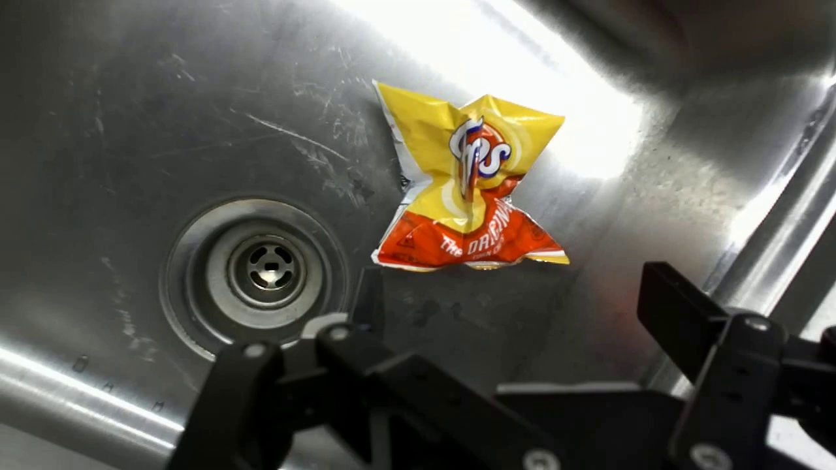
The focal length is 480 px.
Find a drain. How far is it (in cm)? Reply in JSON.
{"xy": [253, 278], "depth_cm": 32.2}
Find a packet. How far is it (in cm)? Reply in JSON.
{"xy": [468, 149], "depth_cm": 26.2}
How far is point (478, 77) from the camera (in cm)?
30.2
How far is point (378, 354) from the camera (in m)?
0.104
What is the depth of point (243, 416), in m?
0.088
